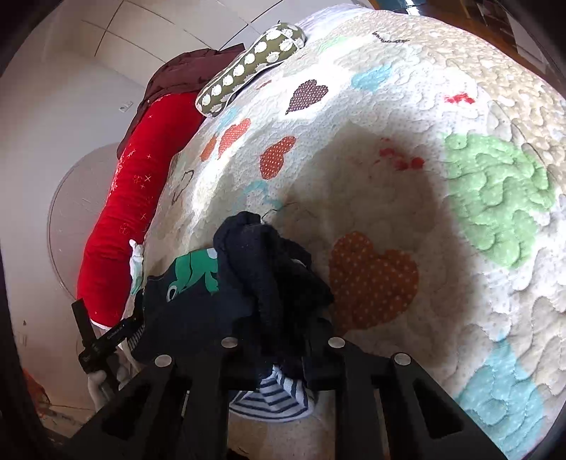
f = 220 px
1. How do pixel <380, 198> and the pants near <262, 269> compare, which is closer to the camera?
That's the pants near <262, 269>.
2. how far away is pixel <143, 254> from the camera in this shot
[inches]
The camera is 20.2 in from pixel <143, 254>.
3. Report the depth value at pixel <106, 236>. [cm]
Pixel <106, 236> sits about 51.8 cm away.
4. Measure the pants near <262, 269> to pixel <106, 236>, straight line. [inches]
It's about 26.4 in.
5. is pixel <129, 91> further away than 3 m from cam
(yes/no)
No
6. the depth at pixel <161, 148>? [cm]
Maybe 64.0 cm.
